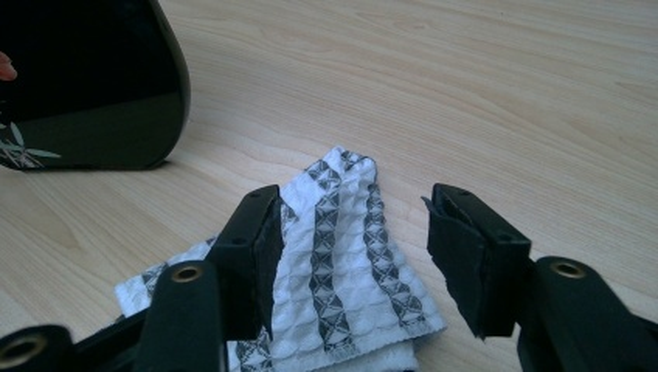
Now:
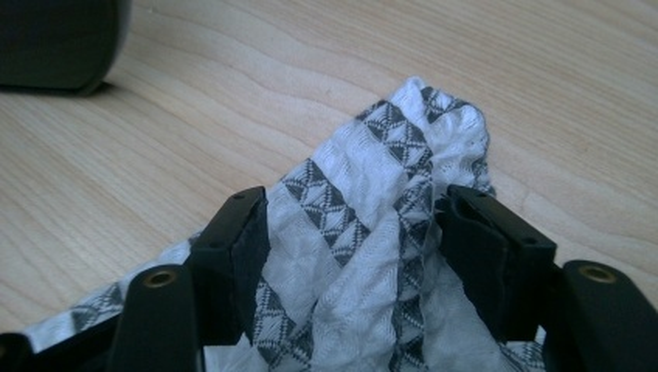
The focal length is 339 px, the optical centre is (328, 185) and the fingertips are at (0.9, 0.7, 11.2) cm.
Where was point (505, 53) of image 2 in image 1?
[400, 131]
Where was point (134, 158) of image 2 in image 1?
[175, 203]
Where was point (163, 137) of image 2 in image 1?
[193, 189]
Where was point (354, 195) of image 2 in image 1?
[299, 210]
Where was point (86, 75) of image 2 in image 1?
[155, 155]
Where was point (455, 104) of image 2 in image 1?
[360, 158]
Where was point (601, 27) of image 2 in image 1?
[457, 112]
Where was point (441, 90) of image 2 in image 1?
[354, 152]
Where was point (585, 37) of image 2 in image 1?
[448, 119]
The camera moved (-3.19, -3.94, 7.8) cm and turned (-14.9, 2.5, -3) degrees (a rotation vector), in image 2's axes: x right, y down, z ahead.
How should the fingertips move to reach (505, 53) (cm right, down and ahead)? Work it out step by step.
Match in image 1: (400, 131)
Lens distortion: small
With the camera's turn undone = (400, 131) rotated by (14.9, -2.5, 3) degrees = (395, 39)
Disparity in x = 395 - 505 = -110 px
Pixels from centre = 395 - 328 = 67 px
Depth = (focal length * move right - pixels from centre * move ahead) / disparity = (339 * (-3.19) - 67 * 7.8) / (-110) = (-1081.41 - 522.6) / (-110) = -1604.01 / (-110) = 14.6 cm
Right of the camera = (x - centre x) * depth / focal length = (505 - 328) * 14.6 / 339 = 7.6 cm
Down from the camera = (y - centre y) * depth / focal length = (53 - 185) * 14.6 / 339 = -5.7 cm
From the fingertips = (right, down, depth) - fingertips = (7.6, -5.7, 14.6) - (0.9, 0.7, 11.2) = (6.7, -6.4, 3.4) cm
Between the fingers? no
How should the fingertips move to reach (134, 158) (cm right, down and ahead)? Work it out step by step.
Match in image 1: (175, 203)
Lens distortion: small
With the camera's turn undone = (175, 203) rotated by (14.9, -2.5, 3) degrees = (154, 104)
Disparity in y = 104 - 158 = -54 px
Pixels from centre = 104 - 185 = -81 px
Depth = (focal length * move down - pixels from centre * move ahead) / disparity = (339 * (-3.94) - (-81) * 7.8) / (-54) = (-1335.66 - (-631.8)) / (-54) = -703.86 / (-54) = 13.0 cm
Right of the camera = (x - centre x) * depth / focal length = (134 - 328) * 13.0 / 339 = -7.4 cm
Down from the camera = (y - centre y) * depth / focal length = (158 - 185) * 13.0 / 339 = -1.0 cm
From the fingertips = (right, down, depth) - fingertips = (-7.4, -1.0, 13.0) - (0.9, 0.7, 11.2) = (-8.3, -1.7, 1.8) cm
Between the fingers? no
